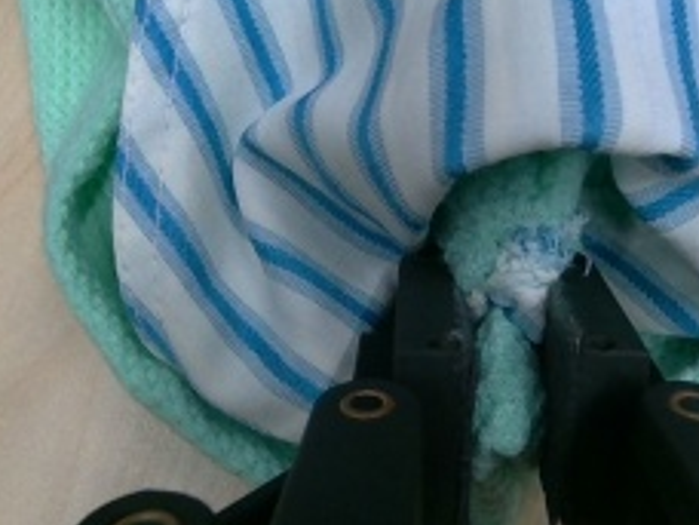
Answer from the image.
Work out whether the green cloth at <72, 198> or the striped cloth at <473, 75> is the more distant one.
The green cloth.
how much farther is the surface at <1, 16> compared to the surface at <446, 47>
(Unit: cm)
6.6 centimetres.
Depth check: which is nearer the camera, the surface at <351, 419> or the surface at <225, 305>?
The surface at <351, 419>.
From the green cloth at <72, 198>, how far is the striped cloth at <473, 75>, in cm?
6.1 centimetres.
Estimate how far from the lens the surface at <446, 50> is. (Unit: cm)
7.1 centimetres.
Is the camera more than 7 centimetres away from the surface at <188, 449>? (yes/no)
Yes.
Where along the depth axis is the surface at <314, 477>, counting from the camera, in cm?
6.1 centimetres.
